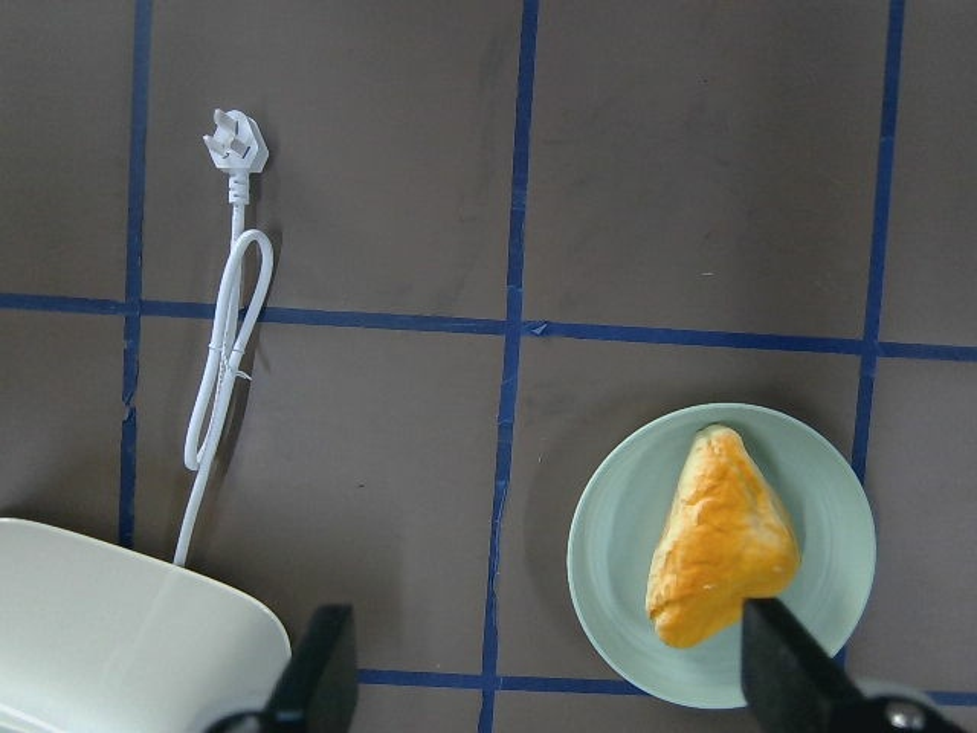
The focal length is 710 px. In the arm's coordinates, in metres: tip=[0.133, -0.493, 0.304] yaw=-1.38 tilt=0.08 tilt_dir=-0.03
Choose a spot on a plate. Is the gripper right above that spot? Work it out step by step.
Plate: pixel (626, 503)
Spot straight below the gripper: (503, 450)
Error right in the picture ≈ 0.080 m
Error up in the picture ≈ -0.035 m
Picture right, in the arm's axes = (cos(yaw), sin(yaw)) = (cos(-1.38), sin(-1.38)) = (0.190, -0.982)
Picture up, in the arm's axes = (-sin(yaw), cos(yaw)) = (0.982, 0.190)
Move = error right × picture right + error up × picture up = 0.080 × (0.190, -0.982) + (-0.035) × (0.982, 0.190) = (-0.019, -0.085) m
Goal = tip + move = (0.133, -0.493) + (-0.019, -0.085) = (0.114, -0.578) m
Length of the move = √((-0.019)² + (-0.085)²) = 0.087 m
Lined up (within 0.02 m)? 0.087 ≥ 0.02, so no
